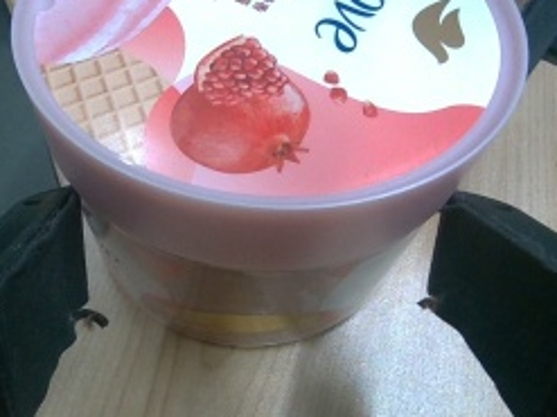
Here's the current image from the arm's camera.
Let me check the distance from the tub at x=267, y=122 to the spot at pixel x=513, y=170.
~0.128 metres

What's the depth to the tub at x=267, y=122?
~0.072 metres

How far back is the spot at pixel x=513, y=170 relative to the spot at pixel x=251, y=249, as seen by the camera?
~0.101 metres

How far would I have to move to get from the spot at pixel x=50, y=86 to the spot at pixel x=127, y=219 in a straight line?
~0.024 metres

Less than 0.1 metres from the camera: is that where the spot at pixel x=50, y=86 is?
yes

